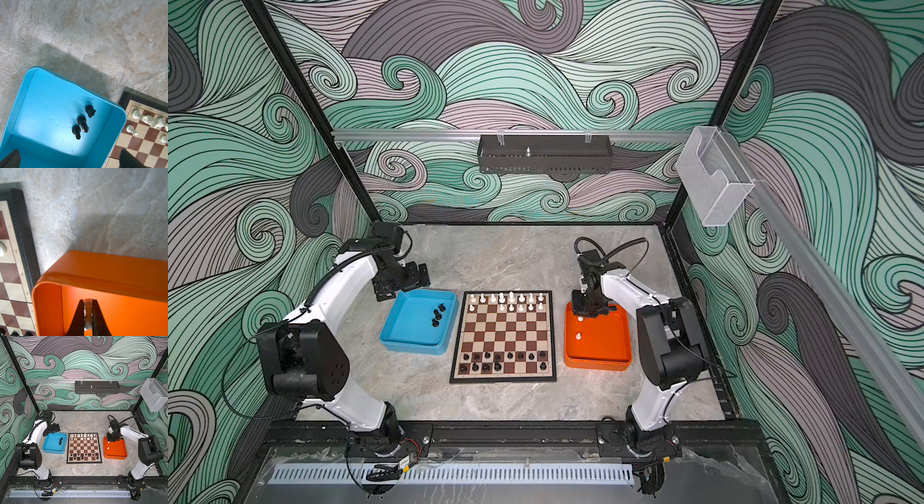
To line up with the blue tray at pixel column 45, row 112, the gripper must shift left.
In the pointing direction, the distance still to close between the jaws and the blue tray at pixel column 45, row 112 is 12.4 centimeters.
